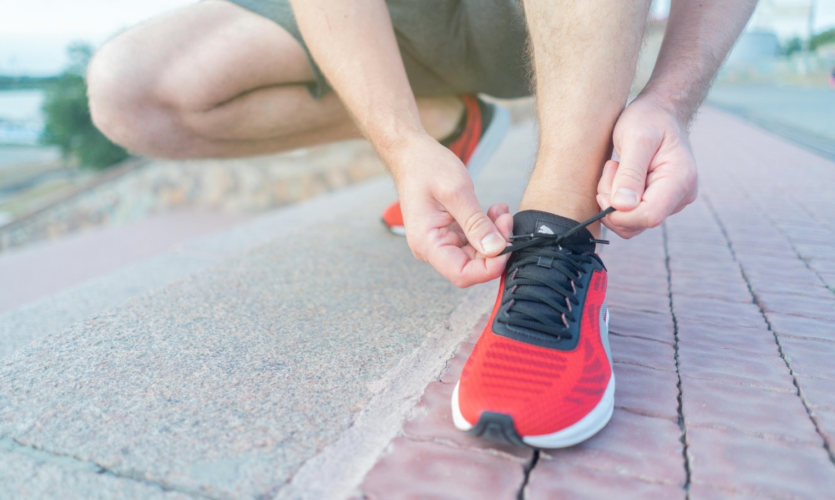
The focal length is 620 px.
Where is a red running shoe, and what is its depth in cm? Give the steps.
Position in the image: (543, 344)
Edges: (524, 444), (564, 218)
Apparent span = √((564 − 524)² + (444 − 218)²) = 230 px
True span ≈ 16.5 cm
Depth = focal length × true span / apparent span = 620 × 16.5 / 230 = 44.5 cm
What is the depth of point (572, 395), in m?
0.42
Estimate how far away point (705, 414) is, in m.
0.45
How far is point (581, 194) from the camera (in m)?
0.51
